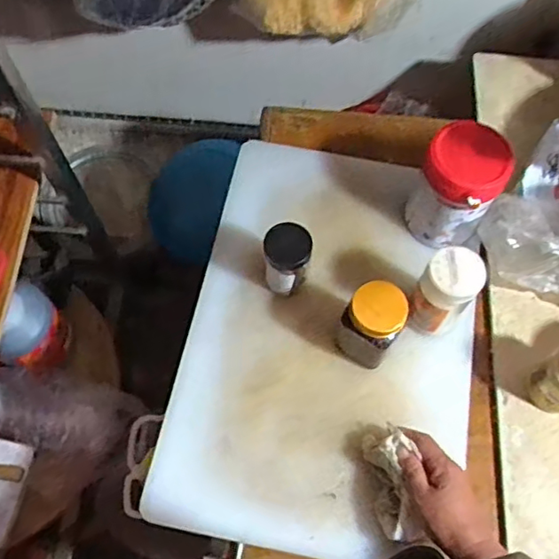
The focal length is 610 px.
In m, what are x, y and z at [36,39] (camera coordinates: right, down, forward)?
(-0.430, -0.426, 1.078)

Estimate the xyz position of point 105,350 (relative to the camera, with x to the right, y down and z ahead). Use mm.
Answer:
(-343, 140, 1193)

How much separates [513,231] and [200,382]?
0.414m

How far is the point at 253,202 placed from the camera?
83.4 cm

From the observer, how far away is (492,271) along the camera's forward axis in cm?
79.4

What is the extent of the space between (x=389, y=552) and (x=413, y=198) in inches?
16.80

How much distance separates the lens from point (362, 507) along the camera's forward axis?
663 mm

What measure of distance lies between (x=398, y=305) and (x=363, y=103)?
72.5cm

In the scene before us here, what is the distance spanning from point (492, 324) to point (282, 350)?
0.273 m

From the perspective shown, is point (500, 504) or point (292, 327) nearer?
point (500, 504)

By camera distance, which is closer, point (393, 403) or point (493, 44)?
point (393, 403)

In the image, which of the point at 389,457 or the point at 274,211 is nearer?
the point at 389,457

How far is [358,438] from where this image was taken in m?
0.699

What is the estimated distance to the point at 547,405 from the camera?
705 millimetres

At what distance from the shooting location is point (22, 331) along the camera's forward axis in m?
1.005

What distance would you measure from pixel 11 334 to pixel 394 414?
25.17 inches

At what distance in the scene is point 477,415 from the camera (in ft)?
2.410

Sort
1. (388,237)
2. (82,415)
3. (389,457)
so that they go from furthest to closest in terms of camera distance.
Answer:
(82,415) > (388,237) > (389,457)

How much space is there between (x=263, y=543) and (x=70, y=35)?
0.890m

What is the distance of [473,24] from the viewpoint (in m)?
1.015

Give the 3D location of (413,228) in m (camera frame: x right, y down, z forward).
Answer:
(0.183, -0.070, 0.831)

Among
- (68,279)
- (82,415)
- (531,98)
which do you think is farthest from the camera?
(68,279)

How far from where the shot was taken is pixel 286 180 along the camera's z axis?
2.708ft
